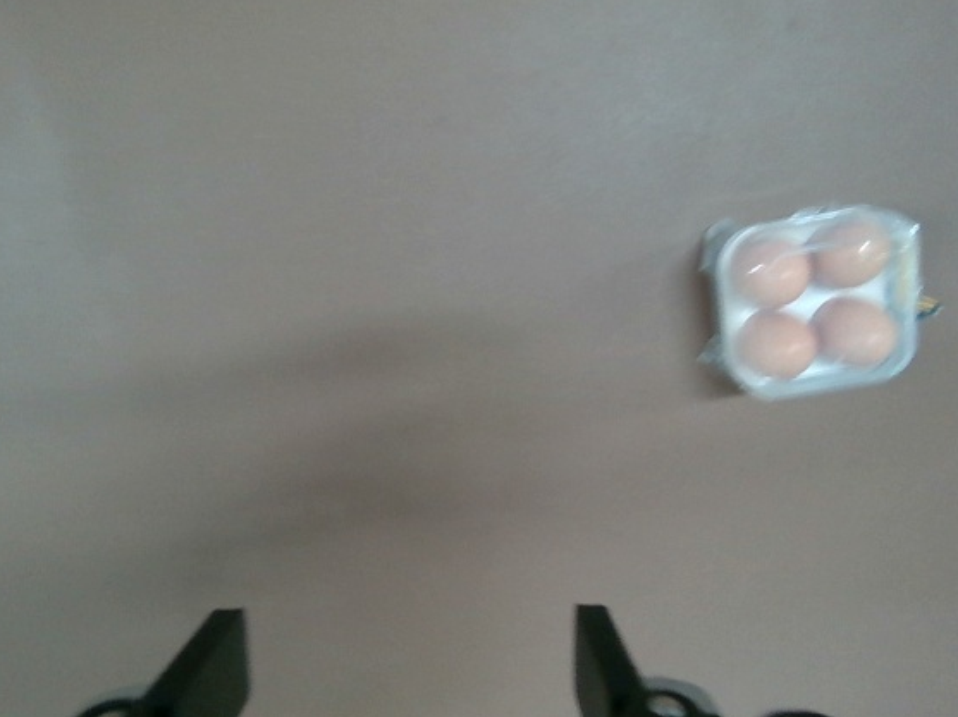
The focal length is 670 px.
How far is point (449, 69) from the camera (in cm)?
39.3
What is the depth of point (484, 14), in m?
0.386
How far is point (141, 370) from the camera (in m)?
0.437
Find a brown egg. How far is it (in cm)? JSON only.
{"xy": [771, 270], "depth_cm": 37.3}
